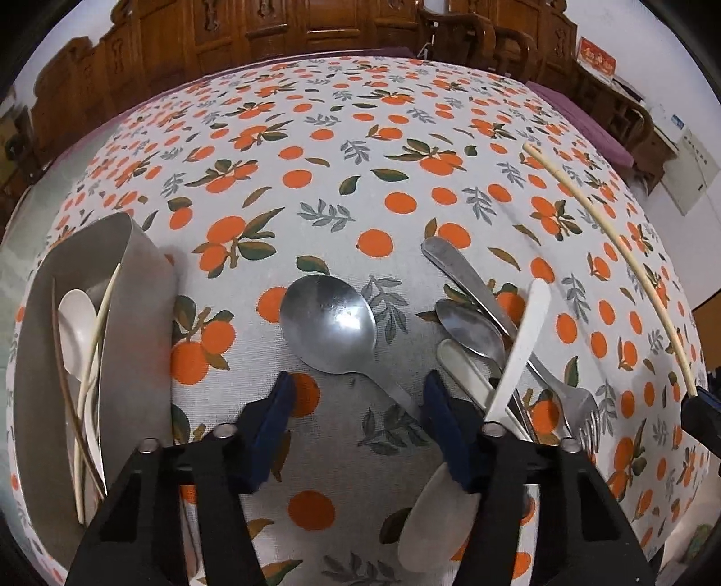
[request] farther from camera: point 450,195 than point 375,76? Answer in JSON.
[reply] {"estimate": false}
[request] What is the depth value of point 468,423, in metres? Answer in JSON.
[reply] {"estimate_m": 0.08}
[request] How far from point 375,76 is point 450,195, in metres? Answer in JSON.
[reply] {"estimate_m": 0.28}
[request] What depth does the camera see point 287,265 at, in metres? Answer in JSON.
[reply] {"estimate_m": 0.15}
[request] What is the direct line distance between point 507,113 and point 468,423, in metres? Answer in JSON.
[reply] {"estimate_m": 0.40}
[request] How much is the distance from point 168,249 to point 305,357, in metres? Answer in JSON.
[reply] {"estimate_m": 0.13}
